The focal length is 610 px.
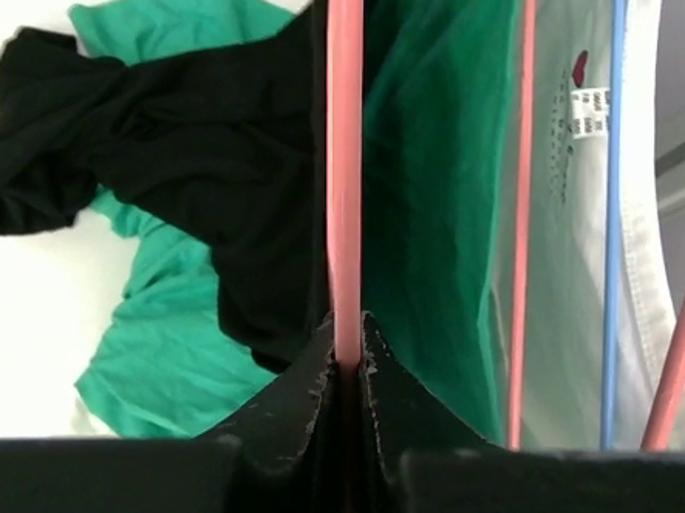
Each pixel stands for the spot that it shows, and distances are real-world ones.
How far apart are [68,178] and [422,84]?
28.2 cm

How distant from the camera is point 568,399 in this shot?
0.182 meters

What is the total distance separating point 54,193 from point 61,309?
9.0 cm

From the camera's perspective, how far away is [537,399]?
0.614ft

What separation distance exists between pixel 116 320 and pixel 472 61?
303mm

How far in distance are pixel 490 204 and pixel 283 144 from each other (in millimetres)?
221

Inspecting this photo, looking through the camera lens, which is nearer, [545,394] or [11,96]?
[545,394]

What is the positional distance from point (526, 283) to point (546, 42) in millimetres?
80

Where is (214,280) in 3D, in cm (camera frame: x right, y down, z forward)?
(-8.6, 1.6, 40.9)

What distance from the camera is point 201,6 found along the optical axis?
0.507 metres

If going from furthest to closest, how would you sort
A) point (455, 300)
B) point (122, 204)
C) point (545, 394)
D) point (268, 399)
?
1. point (122, 204)
2. point (455, 300)
3. point (545, 394)
4. point (268, 399)

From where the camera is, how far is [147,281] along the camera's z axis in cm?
41.6

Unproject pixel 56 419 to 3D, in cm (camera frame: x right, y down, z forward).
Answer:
(-20.9, 11.9, 44.9)

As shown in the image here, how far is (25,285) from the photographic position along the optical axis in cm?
46.7

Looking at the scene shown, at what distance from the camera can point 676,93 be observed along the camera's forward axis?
41.2 centimetres

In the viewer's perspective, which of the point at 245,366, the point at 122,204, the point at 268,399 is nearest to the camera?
the point at 268,399

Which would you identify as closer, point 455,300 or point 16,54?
point 455,300

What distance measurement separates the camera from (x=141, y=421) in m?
0.405

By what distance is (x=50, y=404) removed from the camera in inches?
17.77

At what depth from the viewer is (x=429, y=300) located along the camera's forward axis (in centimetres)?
25.0

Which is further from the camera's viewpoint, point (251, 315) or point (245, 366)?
point (245, 366)

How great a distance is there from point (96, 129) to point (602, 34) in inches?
13.46

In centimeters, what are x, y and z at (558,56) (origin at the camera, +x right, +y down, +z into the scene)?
(7.1, -6.6, 19.5)
